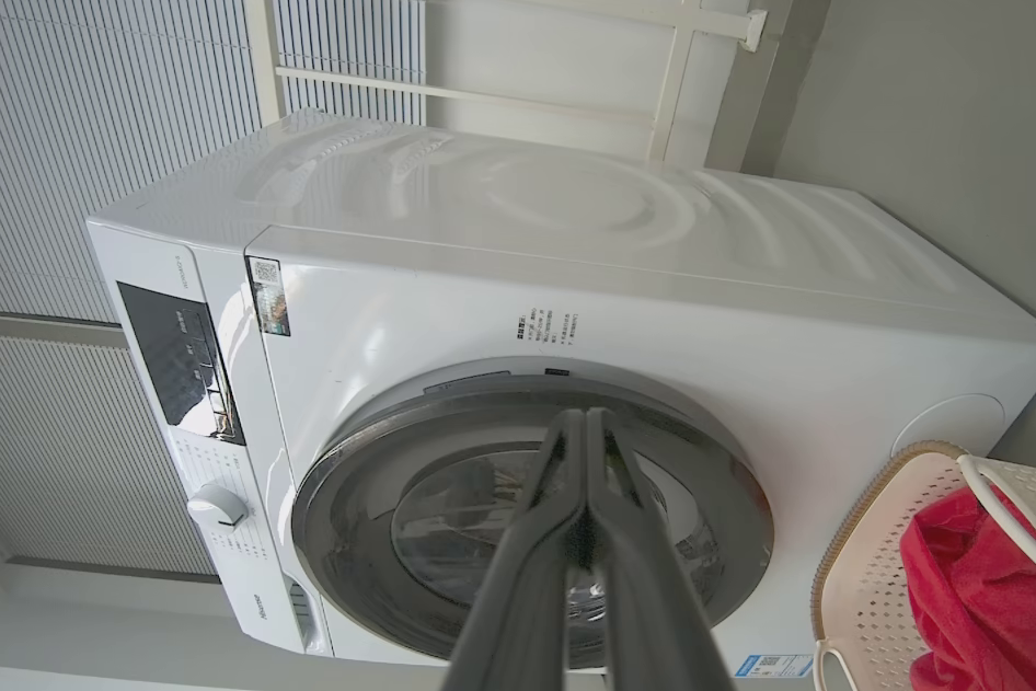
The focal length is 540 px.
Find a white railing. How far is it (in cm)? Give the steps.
Position in the image: (683, 14)
Edge pixels: (251, 52), (688, 52)
Span in the image = 688 - 251 = 437 px
True span ≈ 83.9 cm
Depth = focal length × true span / span in the image = 540 × 83.9 / 437 = 103.7 cm
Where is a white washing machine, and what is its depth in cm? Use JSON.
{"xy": [396, 286], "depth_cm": 40.3}
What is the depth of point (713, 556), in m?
0.530
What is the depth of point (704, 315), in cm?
41.4
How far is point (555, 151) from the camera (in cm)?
71.2
